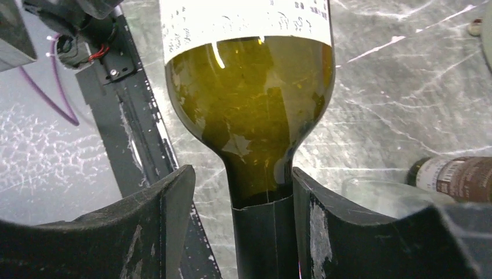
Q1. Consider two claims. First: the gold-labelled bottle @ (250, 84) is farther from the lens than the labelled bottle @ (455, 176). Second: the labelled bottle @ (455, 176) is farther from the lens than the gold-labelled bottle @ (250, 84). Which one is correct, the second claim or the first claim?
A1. the second claim

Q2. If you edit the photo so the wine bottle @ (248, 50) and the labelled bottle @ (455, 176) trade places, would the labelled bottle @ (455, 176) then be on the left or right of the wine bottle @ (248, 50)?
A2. left

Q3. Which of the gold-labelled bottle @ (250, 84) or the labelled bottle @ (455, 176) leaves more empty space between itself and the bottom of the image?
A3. the gold-labelled bottle

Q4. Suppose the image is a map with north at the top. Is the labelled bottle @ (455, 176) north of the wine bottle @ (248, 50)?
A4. no

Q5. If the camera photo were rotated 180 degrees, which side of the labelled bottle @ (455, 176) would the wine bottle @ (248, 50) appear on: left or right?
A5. right

